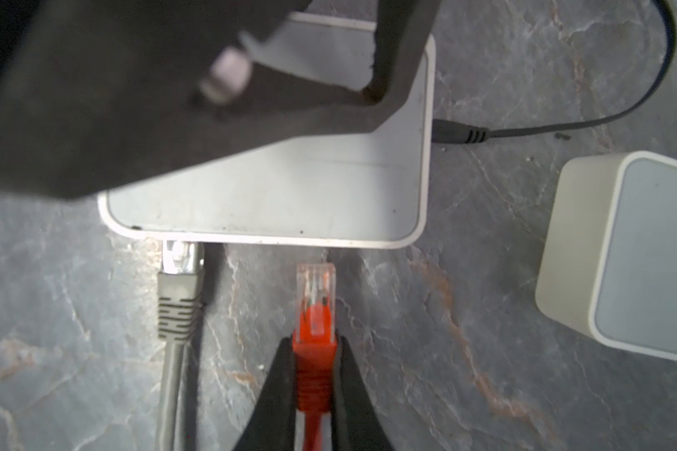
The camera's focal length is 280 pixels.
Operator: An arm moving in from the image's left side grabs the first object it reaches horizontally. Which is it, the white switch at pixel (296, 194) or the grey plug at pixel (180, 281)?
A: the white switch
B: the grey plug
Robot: B: the grey plug
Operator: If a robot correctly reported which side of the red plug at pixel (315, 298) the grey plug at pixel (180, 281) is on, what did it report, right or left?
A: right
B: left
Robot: B: left
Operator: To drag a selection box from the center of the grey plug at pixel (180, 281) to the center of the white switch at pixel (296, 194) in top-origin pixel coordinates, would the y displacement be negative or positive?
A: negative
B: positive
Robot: A: negative
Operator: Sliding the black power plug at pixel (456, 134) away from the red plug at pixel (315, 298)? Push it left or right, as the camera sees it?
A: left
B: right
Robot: B: right
